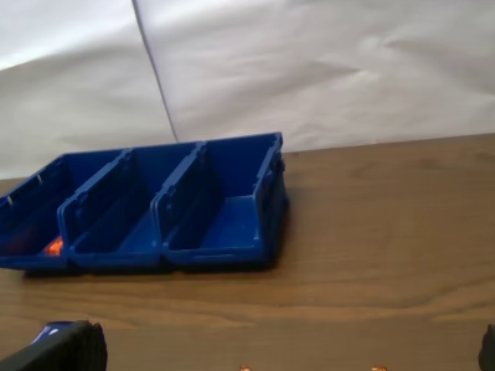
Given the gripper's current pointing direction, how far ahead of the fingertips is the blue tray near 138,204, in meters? around 0.362 meters
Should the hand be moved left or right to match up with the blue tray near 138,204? left
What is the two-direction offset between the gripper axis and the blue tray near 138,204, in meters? left by 0.202 meters / down by 0.166 meters
